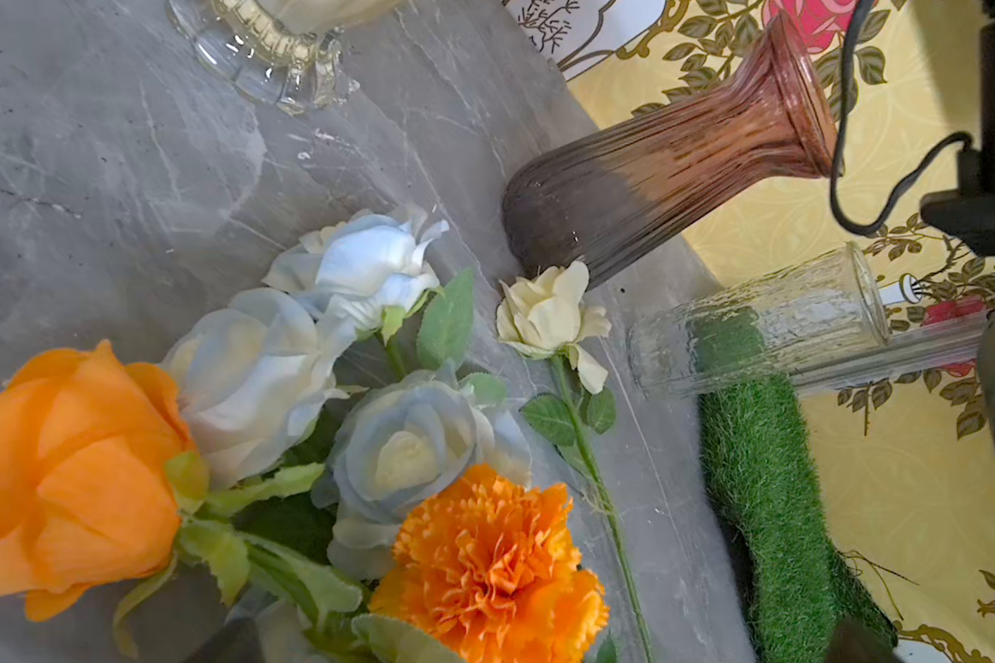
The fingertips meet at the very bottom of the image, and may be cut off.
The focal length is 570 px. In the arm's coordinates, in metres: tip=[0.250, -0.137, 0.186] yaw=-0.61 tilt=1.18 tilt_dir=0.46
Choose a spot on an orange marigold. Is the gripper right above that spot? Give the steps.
Orange marigold: pixel (488, 579)
Spot straight below the gripper: (143, 646)
Offset right in the image ≈ 0.054 m
Offset up in the image ≈ 0.017 m
Image right, in the arm's axes = (cos(yaw), sin(yaw)) = (cos(-0.61), sin(-0.61)) = (0.820, -0.573)
Image up, in the arm's axes = (-sin(yaw), cos(yaw)) = (0.573, 0.820)
Move = offset right × image right + offset up × image up = 0.054 × (0.820, -0.573) + 0.017 × (0.573, 0.820) = (0.054, -0.017) m
Target = tip + move = (0.250, -0.137) + (0.054, -0.017) = (0.304, -0.154) m
Distance to move = √(0.054² + (-0.017)²) = 0.057 m
Lined up (within 0.02 m)? 0.057 ≥ 0.02, so no
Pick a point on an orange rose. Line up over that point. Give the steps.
Orange rose: pixel (48, 504)
Spot straight below the gripper: (143, 646)
Offset right in the image ≈ -0.050 m
Offset up in the image ≈ 0.030 m
Image right, in the arm's axes = (cos(yaw), sin(yaw)) = (cos(-0.61), sin(-0.61)) = (0.820, -0.573)
Image up, in the arm's axes = (-sin(yaw), cos(yaw)) = (0.573, 0.820)
Move = offset right × image right + offset up × image up = -0.050 × (0.820, -0.573) + 0.030 × (0.573, 0.820) = (-0.024, 0.053) m
Target = tip + move = (0.250, -0.137) + (-0.024, 0.053) = (0.226, -0.084) m
Distance to move = √((-0.024)² + 0.053²) = 0.058 m
Lined up already (within 0.02 m)? 0.058 ≥ 0.02, so no
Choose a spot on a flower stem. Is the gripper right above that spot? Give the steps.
Flower stem: pixel (612, 522)
Spot straight below the gripper: (143, 646)
Offset right in the image ≈ 0.281 m
Offset up in the image ≈ 0.072 m
Image right, in the arm's axes = (cos(yaw), sin(yaw)) = (cos(-0.61), sin(-0.61)) = (0.820, -0.573)
Image up, in the arm's axes = (-sin(yaw), cos(yaw)) = (0.573, 0.820)
Move = offset right × image right + offset up × image up = 0.281 × (0.820, -0.573) + 0.072 × (0.573, 0.820) = (0.272, -0.102) m
Target = tip + move = (0.250, -0.137) + (0.272, -0.102) = (0.522, -0.239) m
Distance to move = √(0.272² + (-0.102)²) = 0.290 m
Lined up (within 0.02 m)? 0.290 ≥ 0.02, so no
